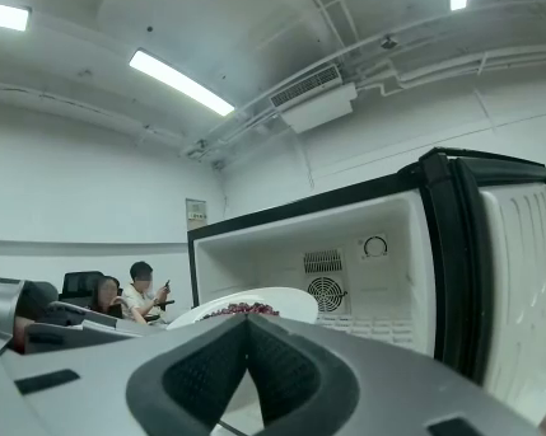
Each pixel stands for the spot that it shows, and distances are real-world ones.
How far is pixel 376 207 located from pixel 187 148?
3.21 meters

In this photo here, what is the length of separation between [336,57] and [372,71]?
450 millimetres

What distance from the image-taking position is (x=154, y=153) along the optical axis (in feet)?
8.43

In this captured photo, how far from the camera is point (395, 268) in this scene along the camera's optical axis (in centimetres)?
34.6

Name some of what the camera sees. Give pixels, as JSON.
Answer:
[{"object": "plate", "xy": [294, 304]}]

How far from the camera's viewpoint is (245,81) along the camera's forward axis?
90.62 inches

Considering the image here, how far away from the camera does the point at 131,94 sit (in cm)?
180.0

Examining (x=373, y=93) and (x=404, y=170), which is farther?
(x=373, y=93)

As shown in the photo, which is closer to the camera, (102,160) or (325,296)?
(325,296)

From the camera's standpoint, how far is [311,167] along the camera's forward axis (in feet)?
9.10

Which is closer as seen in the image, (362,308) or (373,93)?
(362,308)

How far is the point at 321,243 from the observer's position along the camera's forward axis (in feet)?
1.43

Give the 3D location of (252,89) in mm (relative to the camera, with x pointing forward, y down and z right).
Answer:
(2455, -1847, -252)

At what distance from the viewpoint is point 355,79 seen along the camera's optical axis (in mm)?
1979

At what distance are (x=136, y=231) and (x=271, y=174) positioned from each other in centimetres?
219.7

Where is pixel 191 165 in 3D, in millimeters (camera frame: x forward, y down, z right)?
(3157, -942, -1433)

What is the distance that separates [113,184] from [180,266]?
4.877 feet

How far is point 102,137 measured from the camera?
6.197 ft
